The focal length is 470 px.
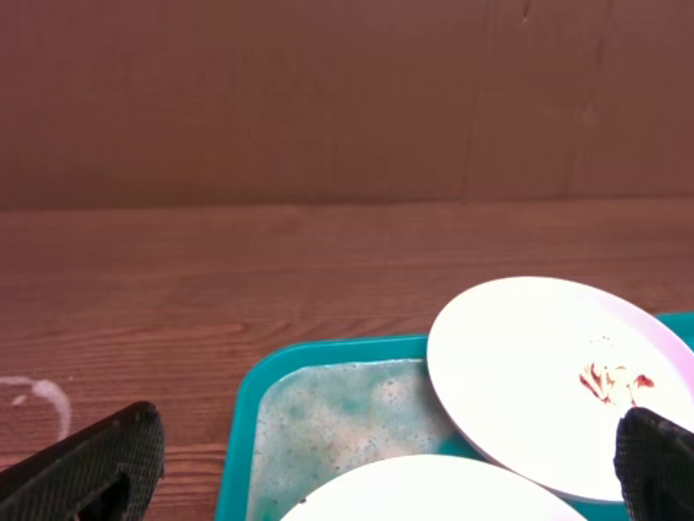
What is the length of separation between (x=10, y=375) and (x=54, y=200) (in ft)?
1.16

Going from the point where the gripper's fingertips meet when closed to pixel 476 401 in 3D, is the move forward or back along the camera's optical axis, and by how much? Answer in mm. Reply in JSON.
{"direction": "forward", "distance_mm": 200}

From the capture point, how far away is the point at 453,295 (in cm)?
43.2

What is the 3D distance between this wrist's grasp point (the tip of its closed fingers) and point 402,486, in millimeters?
133

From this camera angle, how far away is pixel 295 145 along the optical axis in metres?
0.59

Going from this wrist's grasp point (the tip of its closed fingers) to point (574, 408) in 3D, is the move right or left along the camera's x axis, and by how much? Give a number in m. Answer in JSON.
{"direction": "right", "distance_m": 0.143}

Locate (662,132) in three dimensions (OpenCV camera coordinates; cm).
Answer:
(41.2, -16.7, 57.3)

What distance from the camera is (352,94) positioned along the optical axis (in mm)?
559

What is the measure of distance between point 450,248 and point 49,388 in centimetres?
37.8

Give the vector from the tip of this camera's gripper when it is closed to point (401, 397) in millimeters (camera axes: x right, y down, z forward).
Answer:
(29, 59, 222)

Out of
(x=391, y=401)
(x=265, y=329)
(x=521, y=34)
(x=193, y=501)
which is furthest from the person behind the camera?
(x=521, y=34)

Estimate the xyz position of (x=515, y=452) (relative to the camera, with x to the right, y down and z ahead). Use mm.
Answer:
(97, 110, 260)

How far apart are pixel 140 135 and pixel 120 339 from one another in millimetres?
301

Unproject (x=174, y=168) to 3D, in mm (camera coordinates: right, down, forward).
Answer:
(-218, -117, 619)

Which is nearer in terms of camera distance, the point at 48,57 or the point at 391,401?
the point at 391,401

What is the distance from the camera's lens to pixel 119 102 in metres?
0.57

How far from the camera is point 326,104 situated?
566 millimetres

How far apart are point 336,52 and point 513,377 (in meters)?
0.40

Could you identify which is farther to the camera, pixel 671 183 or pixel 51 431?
pixel 671 183

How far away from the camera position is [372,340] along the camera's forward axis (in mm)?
347

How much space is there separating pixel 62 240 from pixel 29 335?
7.04 inches

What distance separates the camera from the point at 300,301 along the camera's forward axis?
435 mm

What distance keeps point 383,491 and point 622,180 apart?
581 mm

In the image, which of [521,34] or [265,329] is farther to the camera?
[521,34]

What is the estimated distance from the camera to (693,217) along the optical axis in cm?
56.1

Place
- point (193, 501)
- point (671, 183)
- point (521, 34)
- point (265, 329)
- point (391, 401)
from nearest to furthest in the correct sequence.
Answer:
1. point (193, 501)
2. point (391, 401)
3. point (265, 329)
4. point (521, 34)
5. point (671, 183)

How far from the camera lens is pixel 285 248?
0.53 meters
